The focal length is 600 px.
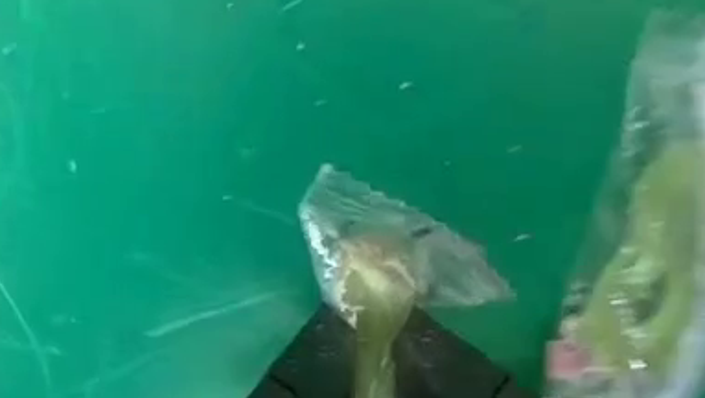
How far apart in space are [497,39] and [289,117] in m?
0.037

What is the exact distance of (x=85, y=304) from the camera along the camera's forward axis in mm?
106

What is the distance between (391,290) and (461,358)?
0.026m

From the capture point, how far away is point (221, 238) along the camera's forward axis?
0.105 meters

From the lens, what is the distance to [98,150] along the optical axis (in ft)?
0.324

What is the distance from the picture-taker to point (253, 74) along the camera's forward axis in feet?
0.322

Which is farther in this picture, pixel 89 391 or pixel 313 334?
pixel 89 391

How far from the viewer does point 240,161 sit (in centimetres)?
10.2

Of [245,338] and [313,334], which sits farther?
[245,338]

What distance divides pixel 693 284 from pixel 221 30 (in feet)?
0.319

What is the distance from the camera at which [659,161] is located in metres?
0.109

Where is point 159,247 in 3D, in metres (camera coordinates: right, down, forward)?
(-0.035, 0.009, 0.105)

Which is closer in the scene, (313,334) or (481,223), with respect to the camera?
(313,334)

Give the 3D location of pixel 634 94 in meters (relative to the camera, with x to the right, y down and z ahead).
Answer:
(0.048, -0.018, 0.106)

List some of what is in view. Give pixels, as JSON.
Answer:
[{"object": "clear greenish sweet", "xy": [389, 255]}]

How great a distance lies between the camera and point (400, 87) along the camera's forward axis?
0.332 feet

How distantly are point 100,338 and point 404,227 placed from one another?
0.060m

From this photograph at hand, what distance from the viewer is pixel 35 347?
0.353ft
